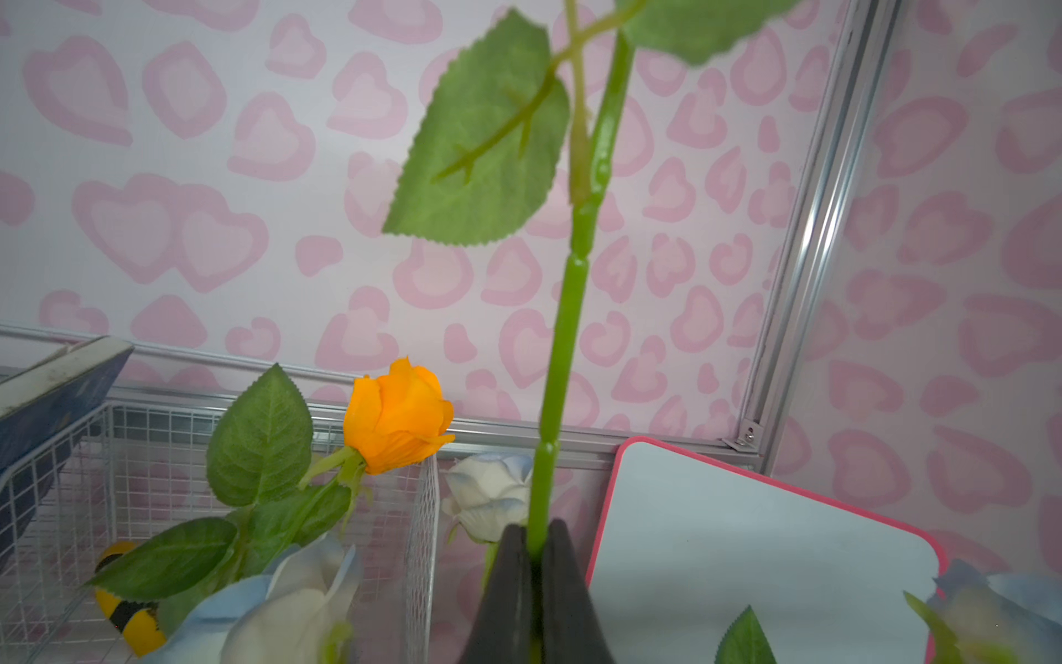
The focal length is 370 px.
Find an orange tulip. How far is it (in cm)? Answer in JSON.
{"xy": [400, 413], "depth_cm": 20.7}
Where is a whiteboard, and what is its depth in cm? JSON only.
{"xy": [713, 540], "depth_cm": 35.0}
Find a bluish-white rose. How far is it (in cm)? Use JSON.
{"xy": [488, 480], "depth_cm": 23.2}
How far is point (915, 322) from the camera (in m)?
0.354
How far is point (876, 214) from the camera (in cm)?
39.2
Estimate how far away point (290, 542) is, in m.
0.189
